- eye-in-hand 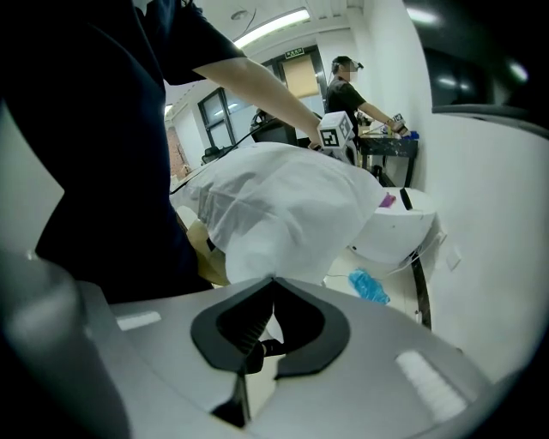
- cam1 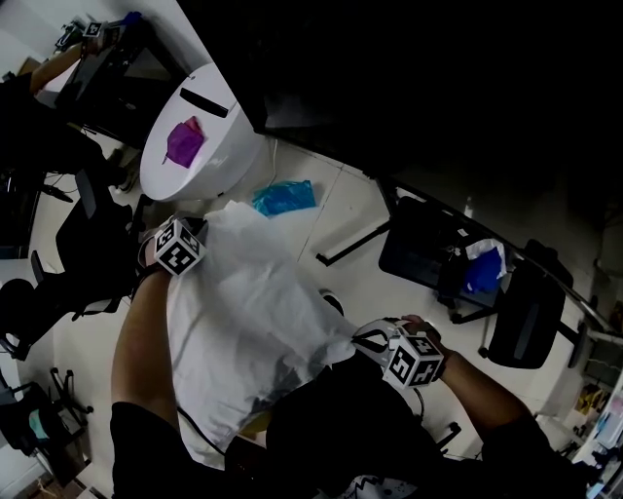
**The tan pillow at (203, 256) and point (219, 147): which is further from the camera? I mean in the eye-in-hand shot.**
point (219, 147)

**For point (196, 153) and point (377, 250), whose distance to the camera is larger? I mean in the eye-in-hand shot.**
point (196, 153)

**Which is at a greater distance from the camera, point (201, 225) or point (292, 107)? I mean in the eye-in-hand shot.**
point (201, 225)

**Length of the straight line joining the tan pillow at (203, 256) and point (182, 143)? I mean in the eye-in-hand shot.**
about 5162 millimetres

